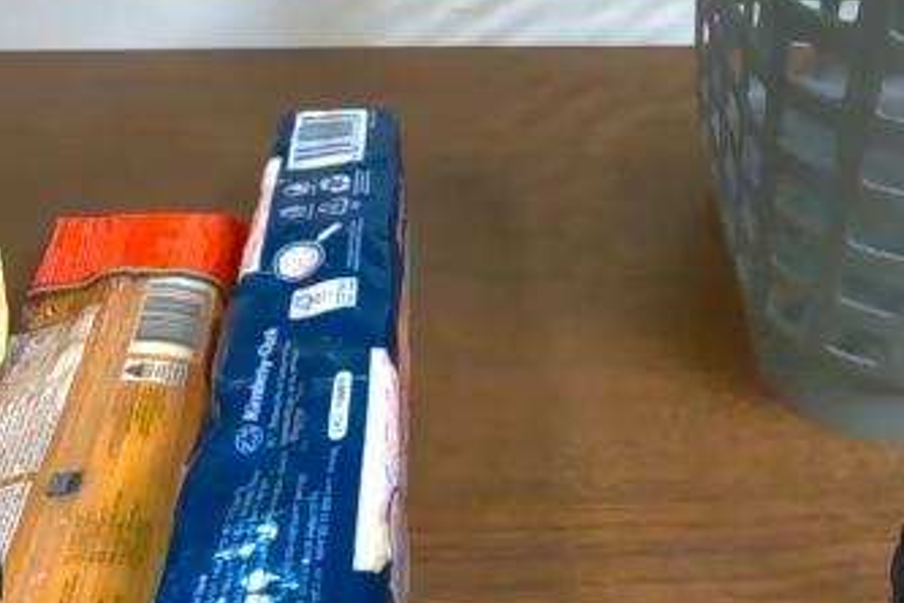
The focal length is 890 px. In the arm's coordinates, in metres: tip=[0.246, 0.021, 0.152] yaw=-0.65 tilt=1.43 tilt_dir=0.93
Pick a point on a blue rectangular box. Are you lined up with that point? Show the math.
Blue rectangular box: pixel (283, 479)
Where the gripper would land if it went straight down: below the image
Offset right in the image ~ -0.048 m
Offset up in the image ~ 0.085 m
Image right, in the arm's axes = (cos(yaw), sin(yaw)) = (cos(-0.65), sin(-0.65)) = (0.796, -0.605)
Image up, in the arm's axes = (-sin(yaw), cos(yaw)) = (0.605, 0.796)
Move = offset right * image right + offset up * image up = -0.048 * (0.796, -0.605) + 0.085 * (0.605, 0.796) = (0.013, 0.097) m
Target = tip + move = (0.246, 0.021) + (0.013, 0.097) = (0.259, 0.118) m
Distance to move = sqrt(0.013**2 + 0.097**2) = 0.098 m
Lined up (within 0.02 m)? 0.098 >= 0.02, so no
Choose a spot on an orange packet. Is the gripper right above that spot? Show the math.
Orange packet: pixel (93, 422)
Where the gripper would land if it went straight down: below the image
Offset right in the image ~ -0.128 m
Offset up in the image ~ 0.142 m
Image right, in the arm's axes = (cos(yaw), sin(yaw)) = (cos(-0.65), sin(-0.65)) = (0.796, -0.605)
Image up, in the arm's axes = (-sin(yaw), cos(yaw)) = (0.605, 0.796)
Move = offset right * image right + offset up * image up = -0.128 * (0.796, -0.605) + 0.142 * (0.605, 0.796) = (-0.016, 0.190) m
Target = tip + move = (0.246, 0.021) + (-0.016, 0.190) = (0.230, 0.211) m
Distance to move = sqrt((-0.016)**2 + 0.190**2) = 0.191 m
Lined up (within 0.02 m)? 0.191 >= 0.02, so no
